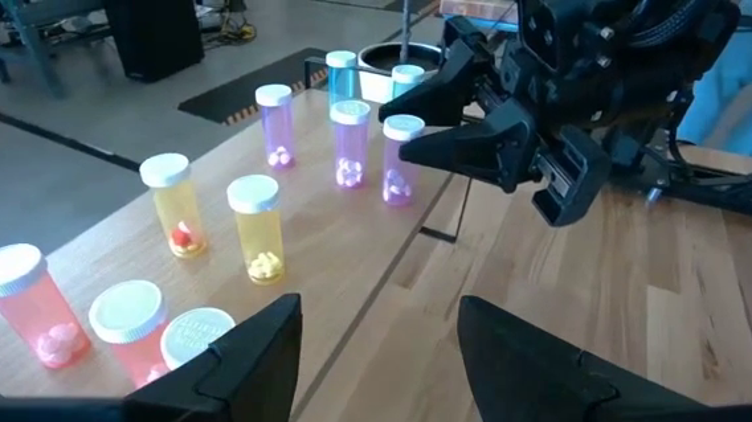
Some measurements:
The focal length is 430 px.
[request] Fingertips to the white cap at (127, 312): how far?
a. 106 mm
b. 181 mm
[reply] a. 106 mm
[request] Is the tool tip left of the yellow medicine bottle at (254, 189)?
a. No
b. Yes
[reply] a. No
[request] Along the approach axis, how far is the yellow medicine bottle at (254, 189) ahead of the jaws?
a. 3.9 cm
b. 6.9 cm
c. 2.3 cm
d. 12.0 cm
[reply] d. 12.0 cm
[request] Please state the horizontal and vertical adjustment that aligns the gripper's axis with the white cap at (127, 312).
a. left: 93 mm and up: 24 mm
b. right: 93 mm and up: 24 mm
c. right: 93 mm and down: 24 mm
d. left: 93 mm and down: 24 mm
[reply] d. left: 93 mm and down: 24 mm
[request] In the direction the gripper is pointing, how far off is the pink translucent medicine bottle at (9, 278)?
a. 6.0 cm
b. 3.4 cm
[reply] a. 6.0 cm
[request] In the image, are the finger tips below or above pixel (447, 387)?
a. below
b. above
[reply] b. above
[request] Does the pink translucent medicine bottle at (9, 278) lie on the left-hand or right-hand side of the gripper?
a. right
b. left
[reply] b. left
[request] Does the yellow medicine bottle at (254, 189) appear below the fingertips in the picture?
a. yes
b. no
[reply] b. no
